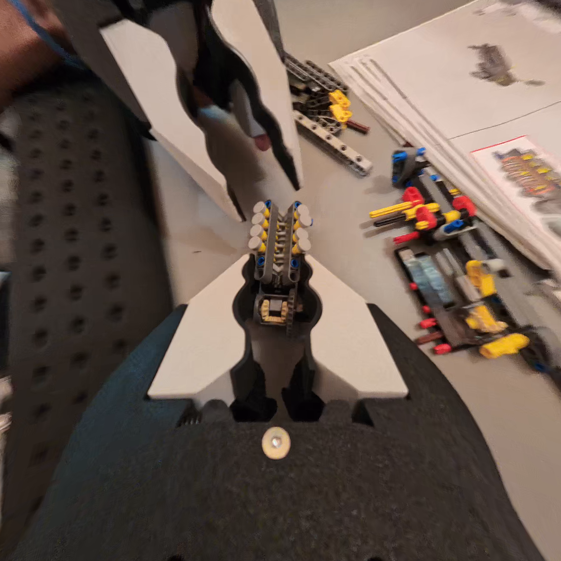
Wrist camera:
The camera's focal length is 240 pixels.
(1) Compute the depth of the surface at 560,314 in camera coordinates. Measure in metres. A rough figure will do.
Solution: 0.15 metres
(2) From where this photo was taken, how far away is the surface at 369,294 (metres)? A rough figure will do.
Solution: 0.16 metres
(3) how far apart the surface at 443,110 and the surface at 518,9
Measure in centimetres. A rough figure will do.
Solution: 17 centimetres
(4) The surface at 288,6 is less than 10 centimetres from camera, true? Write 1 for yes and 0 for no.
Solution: 0
